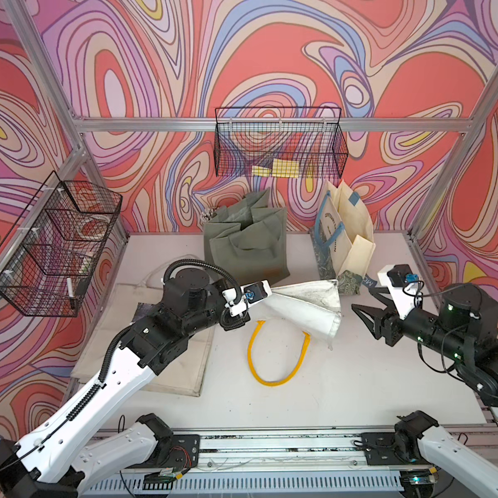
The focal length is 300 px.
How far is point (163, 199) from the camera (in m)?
1.145
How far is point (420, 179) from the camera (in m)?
1.091
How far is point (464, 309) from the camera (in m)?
0.435
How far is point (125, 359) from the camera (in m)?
0.465
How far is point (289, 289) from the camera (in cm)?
65.9
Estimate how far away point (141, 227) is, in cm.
124.6
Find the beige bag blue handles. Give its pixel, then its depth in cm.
(343, 242), 92.1 cm
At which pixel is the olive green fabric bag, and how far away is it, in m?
(245, 236), 0.843 m
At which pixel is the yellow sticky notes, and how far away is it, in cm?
(285, 167), 93.6 cm
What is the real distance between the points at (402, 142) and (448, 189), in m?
0.254
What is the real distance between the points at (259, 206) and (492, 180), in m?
0.663
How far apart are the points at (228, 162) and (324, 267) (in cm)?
50.1
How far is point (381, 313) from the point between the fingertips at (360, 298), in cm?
8.9
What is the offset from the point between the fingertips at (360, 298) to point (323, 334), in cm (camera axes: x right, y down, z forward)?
-6.6, 8.5, 4.4
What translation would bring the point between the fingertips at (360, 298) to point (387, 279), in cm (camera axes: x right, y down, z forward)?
0.9, -4.6, -10.8
